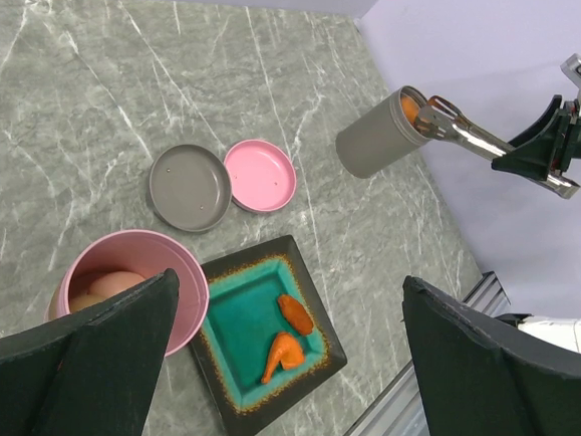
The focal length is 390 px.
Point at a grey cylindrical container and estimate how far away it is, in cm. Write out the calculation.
Position in the image: (380, 138)
Edge pixels: (371, 110), (400, 158)
Size in pixels = √((400 - 371)² + (158 - 110)²) = 56 px
True size ≈ 9.8 cm
Depth = focal length · true size / size in pixels = 390 · 9.8 / 56 = 68.3 cm
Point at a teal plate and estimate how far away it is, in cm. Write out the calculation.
Position in the image: (242, 323)
Edge pixels: (230, 255), (290, 407)
Size in pixels = √((290 - 230)² + (407 - 255)²) = 163 px
True size ≈ 20.8 cm
Depth = focal length · true size / size in pixels = 390 · 20.8 / 163 = 49.8 cm
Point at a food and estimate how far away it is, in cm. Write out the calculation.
Position in the image: (293, 311)
Edge pixels: (280, 295), (310, 332)
Size in pixels = √((310 - 280)² + (332 - 295)²) = 48 px
True size ≈ 6.7 cm
Depth = focal length · true size / size in pixels = 390 · 6.7 / 48 = 54.4 cm
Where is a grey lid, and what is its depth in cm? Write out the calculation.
Position in the image: (191, 191)
Edge pixels: (190, 145), (190, 231)
Size in pixels = 231 - 145 = 86 px
True size ≈ 11.2 cm
Depth = focal length · true size / size in pixels = 390 · 11.2 / 86 = 50.8 cm
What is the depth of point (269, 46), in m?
0.718
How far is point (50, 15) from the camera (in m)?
0.485
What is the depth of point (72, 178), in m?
0.442
